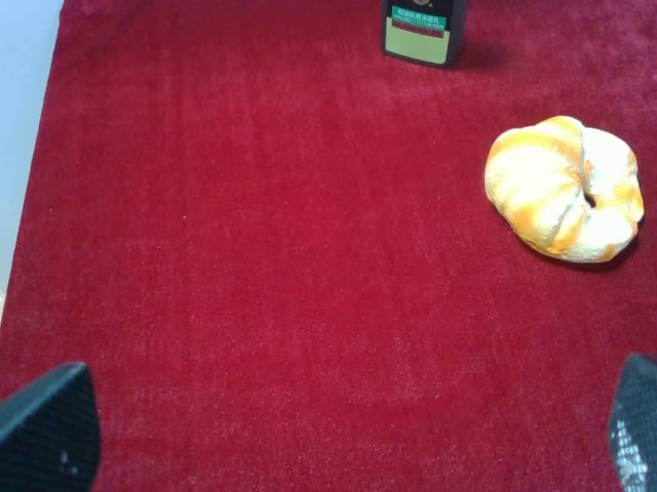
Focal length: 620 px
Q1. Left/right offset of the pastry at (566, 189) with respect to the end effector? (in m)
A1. right 0.148 m

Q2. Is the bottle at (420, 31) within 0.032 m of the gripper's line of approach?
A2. no

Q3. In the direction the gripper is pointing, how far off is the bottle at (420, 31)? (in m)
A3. 0.427 m

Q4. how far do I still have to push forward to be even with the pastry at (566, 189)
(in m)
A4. 0.284 m

